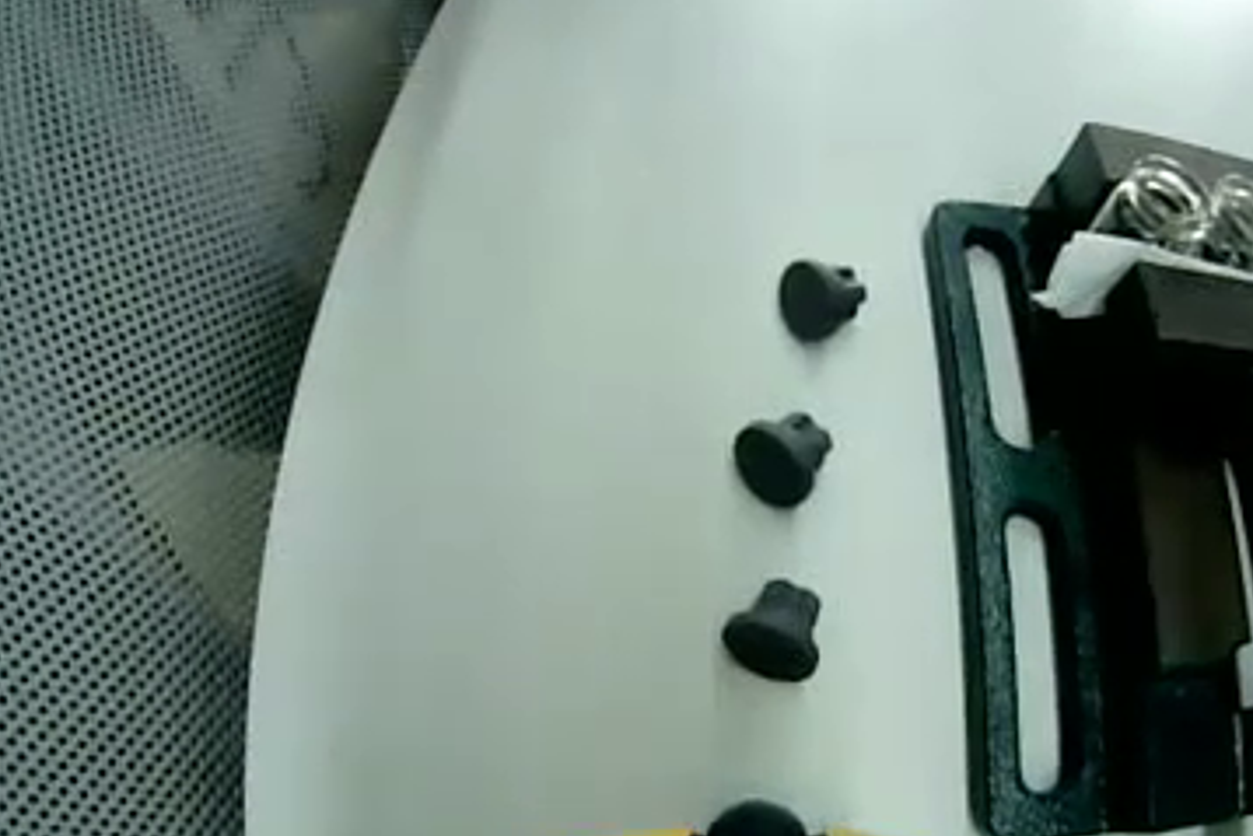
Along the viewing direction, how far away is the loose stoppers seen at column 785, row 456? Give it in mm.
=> 144 mm from the camera.
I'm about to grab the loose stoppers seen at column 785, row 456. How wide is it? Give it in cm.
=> Somewhere near 1.8 cm.
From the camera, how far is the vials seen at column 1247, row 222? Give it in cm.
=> 12.3 cm.
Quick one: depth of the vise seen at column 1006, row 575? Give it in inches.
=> I'd estimate 5.7 in.
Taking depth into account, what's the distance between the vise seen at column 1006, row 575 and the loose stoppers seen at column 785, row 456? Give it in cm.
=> Straight line: 5.1 cm.
